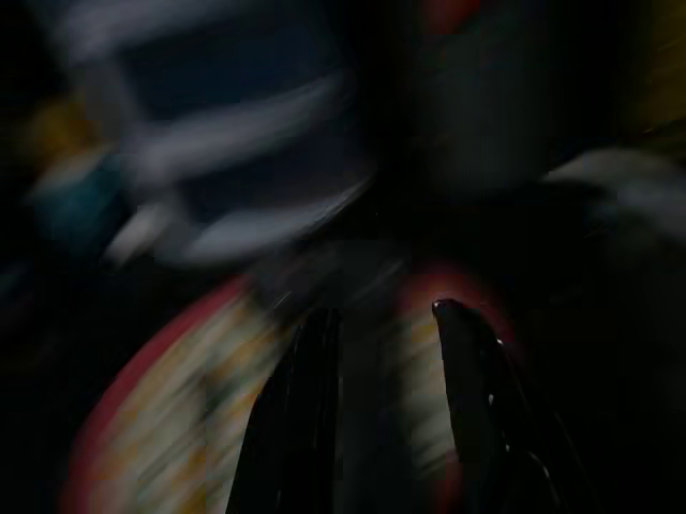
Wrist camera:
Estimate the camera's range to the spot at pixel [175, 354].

Somewhere near 0.272 meters.

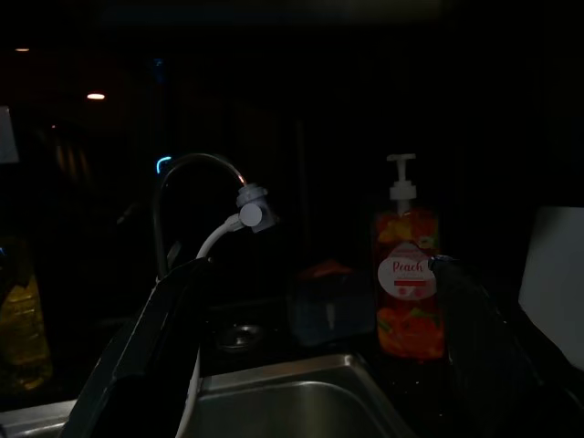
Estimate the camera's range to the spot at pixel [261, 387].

Somewhere near 0.496 meters.

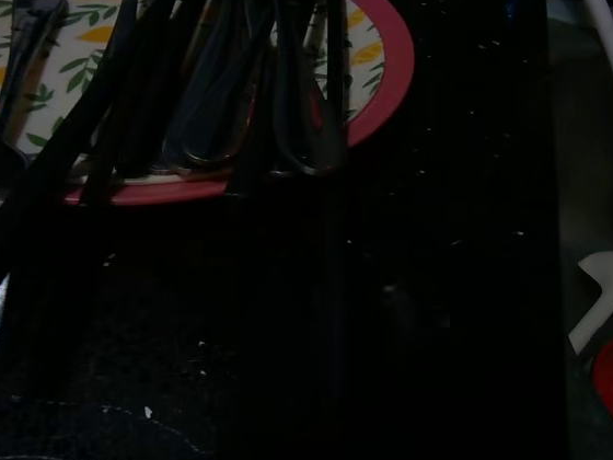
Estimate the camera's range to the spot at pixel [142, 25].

Somewhere near 0.190 meters.

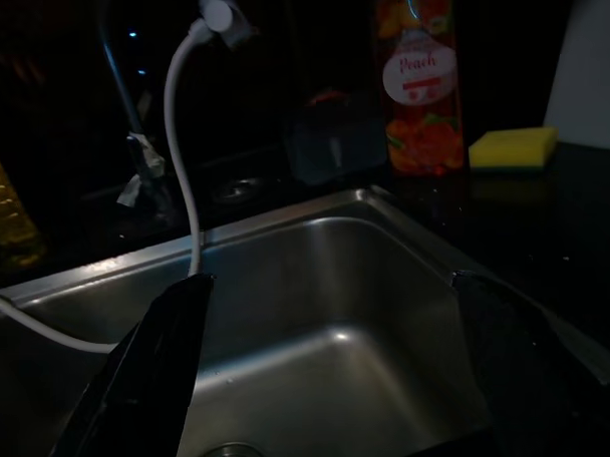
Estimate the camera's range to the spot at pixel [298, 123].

Somewhere near 0.507 meters.

